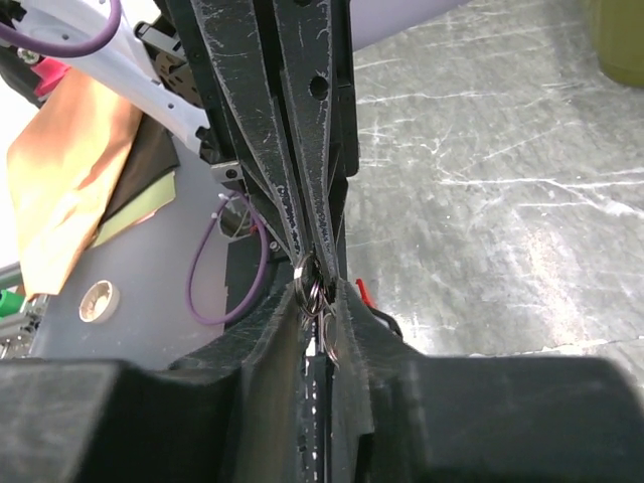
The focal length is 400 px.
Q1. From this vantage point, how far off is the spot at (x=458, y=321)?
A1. 361 mm

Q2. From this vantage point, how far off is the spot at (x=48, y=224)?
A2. 670 mm

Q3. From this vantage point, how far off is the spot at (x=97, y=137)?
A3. 747 mm

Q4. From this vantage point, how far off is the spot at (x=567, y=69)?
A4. 442 mm

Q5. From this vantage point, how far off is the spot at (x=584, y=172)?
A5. 377 mm

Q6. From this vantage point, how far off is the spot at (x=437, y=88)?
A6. 517 mm

